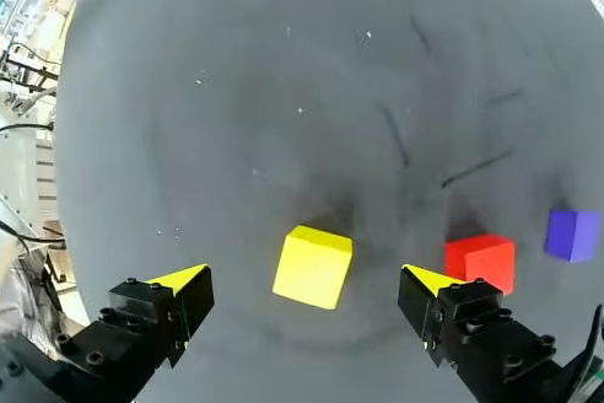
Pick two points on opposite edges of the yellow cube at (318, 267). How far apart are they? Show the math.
Actual span ≈ 3.1 cm
Edges: (280, 258), (345, 275)
Apparent span = √((345 − 280)² + (275 − 258)²) = 67 px
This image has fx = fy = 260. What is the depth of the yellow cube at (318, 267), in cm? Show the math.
Depth = focal length × actual span / apparent span = 260 × 3.1 / 67 = 12.0 cm
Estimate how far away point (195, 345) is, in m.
0.15
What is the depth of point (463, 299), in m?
0.06
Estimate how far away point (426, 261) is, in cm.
13.3
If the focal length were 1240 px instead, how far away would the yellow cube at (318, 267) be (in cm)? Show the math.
Depth = focal length × actual span / apparent span = 1240 × 3.1 / 67 = 57.4 cm
